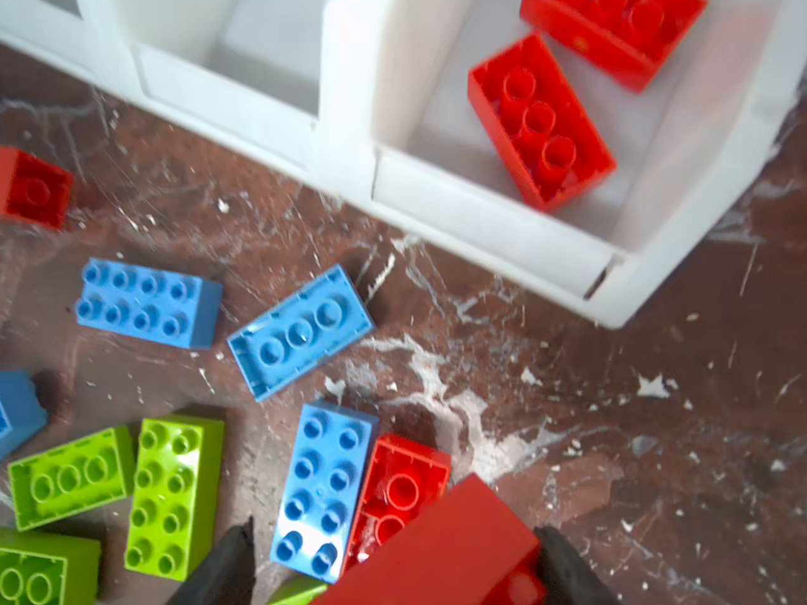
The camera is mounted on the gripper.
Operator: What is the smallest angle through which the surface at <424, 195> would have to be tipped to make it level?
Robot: 42 deg
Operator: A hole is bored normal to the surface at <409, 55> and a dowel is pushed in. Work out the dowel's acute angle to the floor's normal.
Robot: 89 deg
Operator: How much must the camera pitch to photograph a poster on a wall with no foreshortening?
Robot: 80 deg
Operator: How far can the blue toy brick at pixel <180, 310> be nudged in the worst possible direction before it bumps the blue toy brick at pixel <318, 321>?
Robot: 1.1 centimeters
